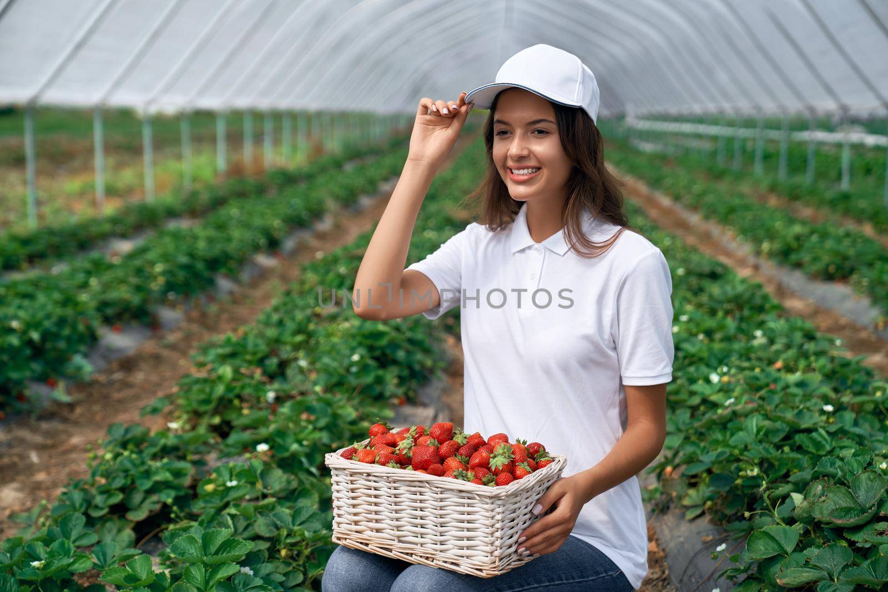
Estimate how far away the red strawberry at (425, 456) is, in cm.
155.1
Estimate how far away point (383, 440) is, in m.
1.660
